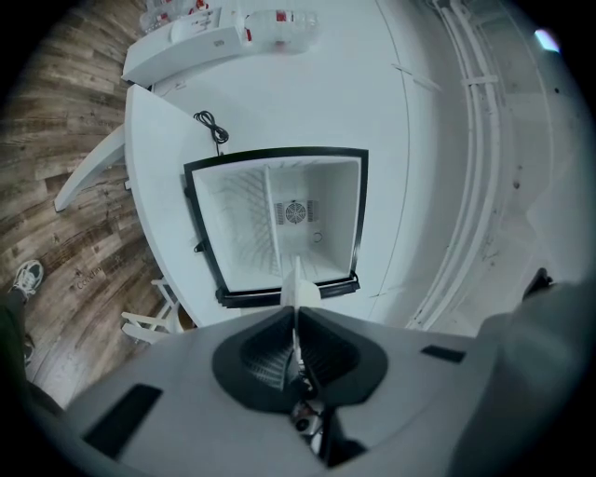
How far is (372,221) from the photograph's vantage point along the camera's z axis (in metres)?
1.152

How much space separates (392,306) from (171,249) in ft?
8.666

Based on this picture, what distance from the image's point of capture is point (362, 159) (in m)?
0.310

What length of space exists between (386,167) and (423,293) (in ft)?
6.974

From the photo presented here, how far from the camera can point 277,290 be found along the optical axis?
0.434m

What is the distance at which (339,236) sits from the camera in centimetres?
48.5

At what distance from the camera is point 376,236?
4.023 ft

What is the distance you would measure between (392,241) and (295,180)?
1.274 m

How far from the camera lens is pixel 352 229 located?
397mm

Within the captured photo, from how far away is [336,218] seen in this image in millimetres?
490

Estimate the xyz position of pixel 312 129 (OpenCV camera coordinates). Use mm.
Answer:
(67, -494, 549)

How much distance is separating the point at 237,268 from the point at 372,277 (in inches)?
58.16

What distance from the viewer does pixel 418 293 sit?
5.862 feet

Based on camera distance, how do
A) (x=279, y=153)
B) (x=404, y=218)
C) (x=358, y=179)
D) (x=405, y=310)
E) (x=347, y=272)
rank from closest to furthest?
(x=279, y=153)
(x=358, y=179)
(x=347, y=272)
(x=404, y=218)
(x=405, y=310)

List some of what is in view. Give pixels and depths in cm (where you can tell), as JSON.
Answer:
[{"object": "empty fridge", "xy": [234, 224], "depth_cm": 52.2}, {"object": "plate", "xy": [298, 284]}]

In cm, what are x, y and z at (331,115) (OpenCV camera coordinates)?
(16.3, -58.2, 53.7)

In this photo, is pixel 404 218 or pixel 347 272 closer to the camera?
pixel 347 272

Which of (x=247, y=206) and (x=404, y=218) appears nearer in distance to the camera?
(x=247, y=206)
